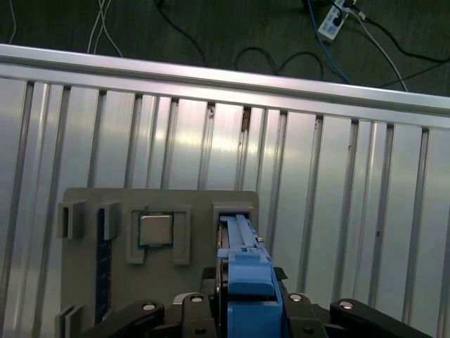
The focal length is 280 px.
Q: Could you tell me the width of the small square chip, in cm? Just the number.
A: 3.2
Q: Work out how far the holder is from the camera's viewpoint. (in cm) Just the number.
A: 29.3
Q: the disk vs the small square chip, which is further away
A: small square chip
